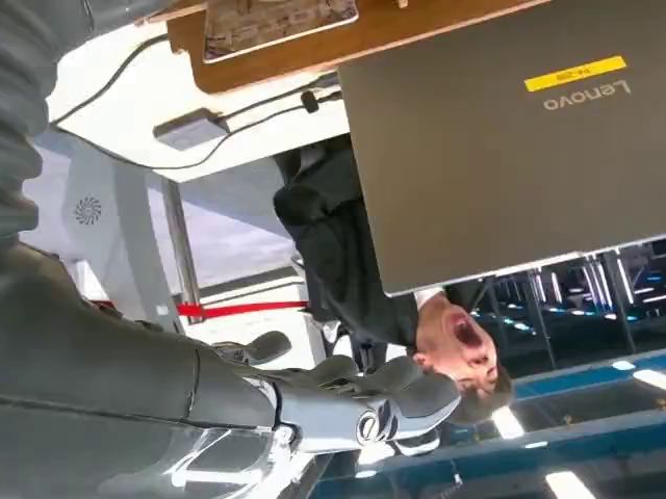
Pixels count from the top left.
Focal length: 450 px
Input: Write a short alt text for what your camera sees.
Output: Upside-down view of a robotic hand near a laptop on a table, with an open-mouthed person behind it.
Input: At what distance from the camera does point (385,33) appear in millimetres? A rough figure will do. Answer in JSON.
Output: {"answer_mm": 187}
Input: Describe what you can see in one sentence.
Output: The view is upside down and shows a grey robotic hand on the left, a Lenovo laptop and a brown tray on a white table with cables, and a person in dark clothing with their mouth wide open, in a large indoor space with bright ceiling lights.
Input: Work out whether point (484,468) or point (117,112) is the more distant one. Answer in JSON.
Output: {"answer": "point (484,468)"}
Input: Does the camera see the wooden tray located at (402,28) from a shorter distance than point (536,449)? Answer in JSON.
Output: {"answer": true}
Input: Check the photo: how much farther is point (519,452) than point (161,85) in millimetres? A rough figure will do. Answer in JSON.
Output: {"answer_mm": 3087}
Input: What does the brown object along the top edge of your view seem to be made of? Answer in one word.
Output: Wood
